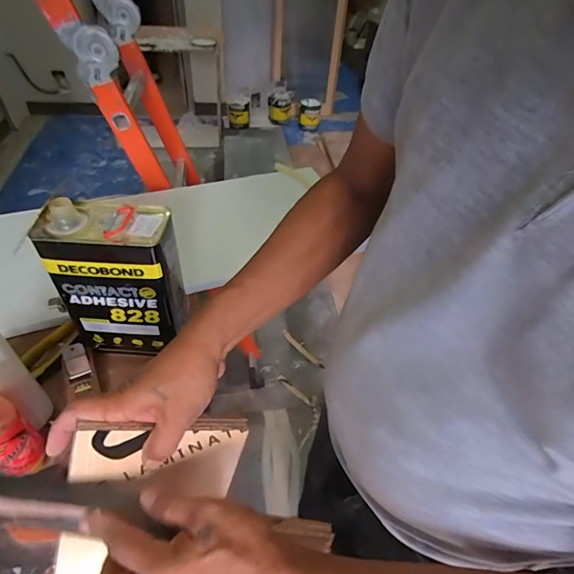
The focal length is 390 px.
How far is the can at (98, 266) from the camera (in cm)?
59.3
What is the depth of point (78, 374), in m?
0.586
